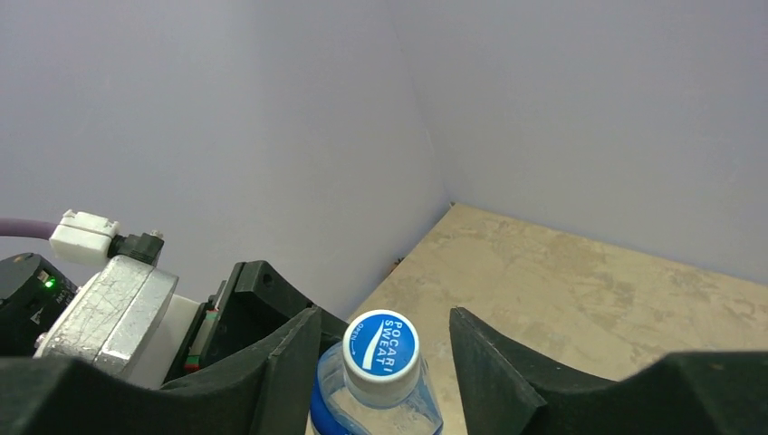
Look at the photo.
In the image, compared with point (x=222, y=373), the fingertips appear higher.
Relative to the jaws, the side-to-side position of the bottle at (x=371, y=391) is 0.5 centimeters left.
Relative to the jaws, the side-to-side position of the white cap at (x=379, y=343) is 0.2 centimeters left.
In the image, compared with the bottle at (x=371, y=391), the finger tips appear higher.
